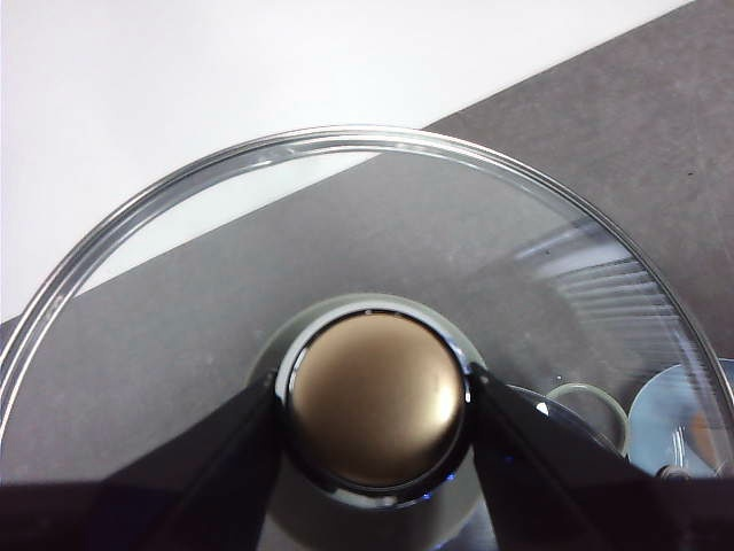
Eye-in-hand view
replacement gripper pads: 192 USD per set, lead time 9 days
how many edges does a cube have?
12 edges
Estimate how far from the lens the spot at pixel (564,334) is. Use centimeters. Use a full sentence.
The spot at pixel (564,334) has a depth from the camera of 58.6 centimeters.
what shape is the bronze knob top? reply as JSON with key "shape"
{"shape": "round"}
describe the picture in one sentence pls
A close-up from above of a clear glass lid with a bronze-topped knob between dark gripper fingers, with a blue item partly visible at the right.
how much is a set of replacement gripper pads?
192 USD per set
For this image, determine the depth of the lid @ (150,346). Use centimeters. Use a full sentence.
The lid @ (150,346) is at a depth of 66.6 centimeters.
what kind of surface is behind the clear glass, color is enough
a plain grey surface
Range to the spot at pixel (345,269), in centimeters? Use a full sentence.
The range from the camera to the spot at pixel (345,269) is 68.3 centimeters.
